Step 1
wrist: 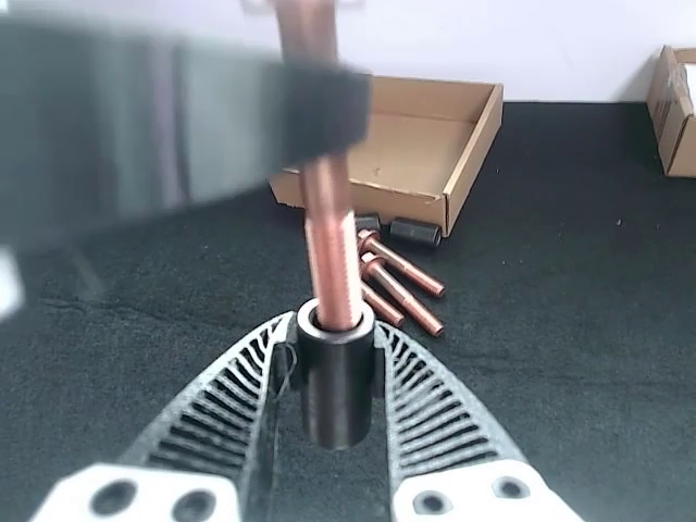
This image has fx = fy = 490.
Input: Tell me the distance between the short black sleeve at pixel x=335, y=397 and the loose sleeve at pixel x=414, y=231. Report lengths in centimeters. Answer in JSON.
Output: {"value_cm": 26.3}
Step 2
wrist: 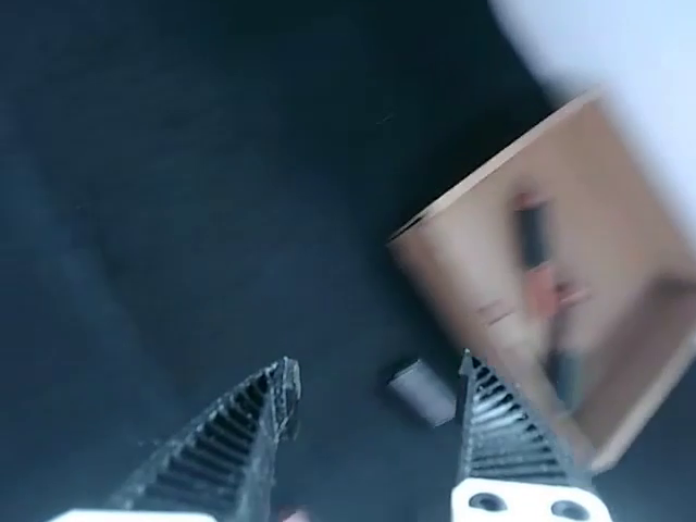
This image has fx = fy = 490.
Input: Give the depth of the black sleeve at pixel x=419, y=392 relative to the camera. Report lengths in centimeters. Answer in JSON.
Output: {"value_cm": 27.0}
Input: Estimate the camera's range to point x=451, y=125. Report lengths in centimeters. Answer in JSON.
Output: {"value_cm": 30.6}
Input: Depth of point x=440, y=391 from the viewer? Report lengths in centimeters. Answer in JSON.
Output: {"value_cm": 27.2}
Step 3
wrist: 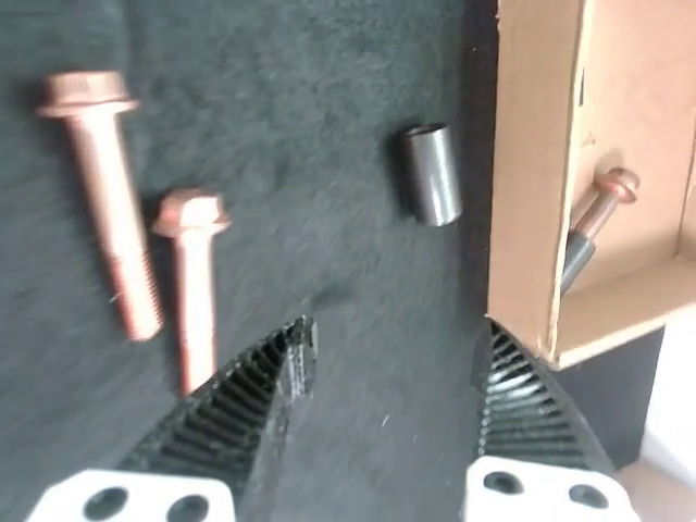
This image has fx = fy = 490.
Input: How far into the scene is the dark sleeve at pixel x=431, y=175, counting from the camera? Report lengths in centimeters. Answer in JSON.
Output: {"value_cm": 20.5}
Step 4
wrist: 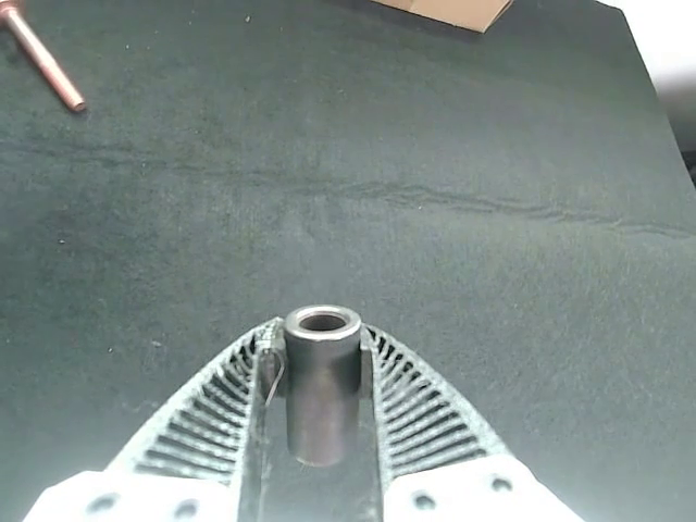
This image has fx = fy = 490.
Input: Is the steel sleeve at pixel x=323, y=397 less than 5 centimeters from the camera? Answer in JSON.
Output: {"value": false}
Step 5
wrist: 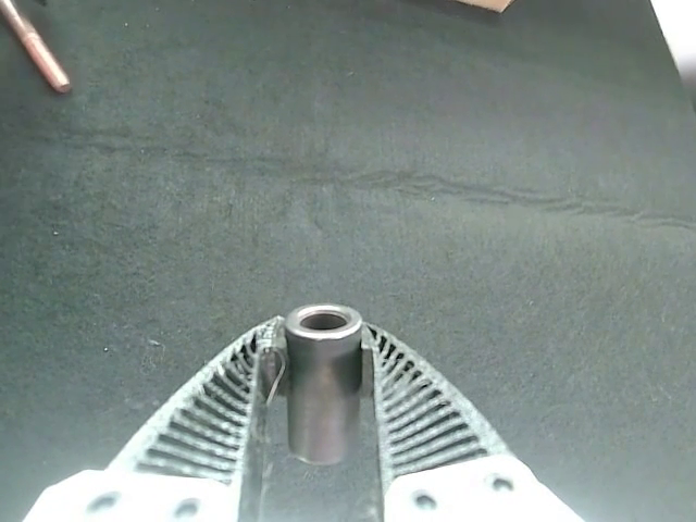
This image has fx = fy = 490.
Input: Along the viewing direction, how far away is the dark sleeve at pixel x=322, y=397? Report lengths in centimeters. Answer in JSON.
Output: {"value_cm": 12.4}
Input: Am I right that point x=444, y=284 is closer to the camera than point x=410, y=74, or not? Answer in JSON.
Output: {"value": true}
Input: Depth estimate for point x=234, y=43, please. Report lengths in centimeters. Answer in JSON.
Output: {"value_cm": 33.9}
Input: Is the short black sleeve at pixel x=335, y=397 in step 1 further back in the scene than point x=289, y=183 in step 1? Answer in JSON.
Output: {"value": false}
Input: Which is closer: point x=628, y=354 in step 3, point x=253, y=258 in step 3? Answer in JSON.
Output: {"value": "point x=253, y=258 in step 3"}
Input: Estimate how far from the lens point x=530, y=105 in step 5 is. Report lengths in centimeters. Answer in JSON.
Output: {"value_cm": 42.8}
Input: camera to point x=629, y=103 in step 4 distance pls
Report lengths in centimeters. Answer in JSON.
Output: {"value_cm": 53.0}
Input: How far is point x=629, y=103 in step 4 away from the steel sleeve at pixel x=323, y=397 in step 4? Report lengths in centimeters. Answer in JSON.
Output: {"value_cm": 54.7}
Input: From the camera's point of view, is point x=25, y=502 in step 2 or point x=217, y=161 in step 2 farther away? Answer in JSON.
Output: {"value": "point x=217, y=161 in step 2"}
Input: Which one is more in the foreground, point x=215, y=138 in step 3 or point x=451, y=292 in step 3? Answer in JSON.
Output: {"value": "point x=215, y=138 in step 3"}
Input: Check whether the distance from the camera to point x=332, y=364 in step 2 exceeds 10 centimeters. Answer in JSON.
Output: {"value": true}
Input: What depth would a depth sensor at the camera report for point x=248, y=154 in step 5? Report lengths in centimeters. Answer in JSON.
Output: {"value_cm": 31.0}
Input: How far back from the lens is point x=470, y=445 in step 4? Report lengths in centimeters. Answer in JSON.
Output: {"value_cm": 8.9}
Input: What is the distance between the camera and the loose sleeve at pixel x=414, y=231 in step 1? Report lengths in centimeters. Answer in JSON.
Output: {"value_cm": 37.5}
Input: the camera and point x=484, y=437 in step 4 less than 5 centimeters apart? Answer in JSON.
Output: {"value": false}
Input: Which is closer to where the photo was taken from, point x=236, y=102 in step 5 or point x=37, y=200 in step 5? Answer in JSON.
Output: {"value": "point x=37, y=200 in step 5"}
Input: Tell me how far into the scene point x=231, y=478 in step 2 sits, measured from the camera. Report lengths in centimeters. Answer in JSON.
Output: {"value_cm": 8.4}
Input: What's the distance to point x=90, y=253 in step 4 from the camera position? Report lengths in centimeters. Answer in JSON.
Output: {"value_cm": 26.7}
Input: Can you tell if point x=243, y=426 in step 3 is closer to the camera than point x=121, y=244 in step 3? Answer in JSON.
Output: {"value": true}
